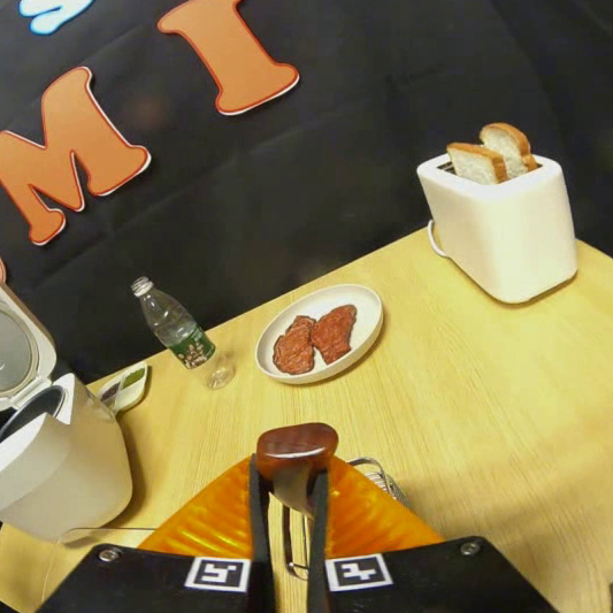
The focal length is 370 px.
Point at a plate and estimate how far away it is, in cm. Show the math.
Location: (350, 293)
Endpoints: (259, 366), (381, 304)
Apparent span = sqrt((381 - 259)**2 + (366 - 304)**2) = 137 px
Actual span ~ 20.2 cm
Depth = focal length * actual span / apparent span = 370 * 20.2 / 137 = 54.6 cm
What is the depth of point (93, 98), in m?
0.541
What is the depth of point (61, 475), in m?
0.304
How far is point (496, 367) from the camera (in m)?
0.320
